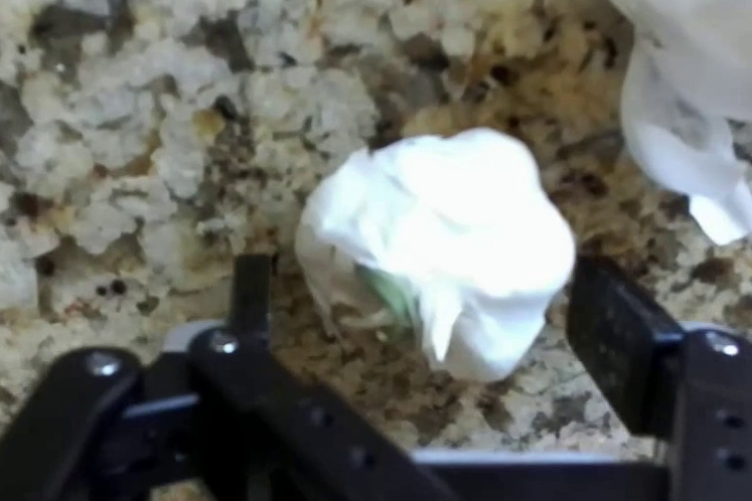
Operator: If I'm looking through this camera, how far away is the white garlic bulb in cm? Roughly is fine.
Robot: 13
Operator: Measured side to side, is the white garlic bulb larger than 10 centimetres? (Y/N)
Robot: N.
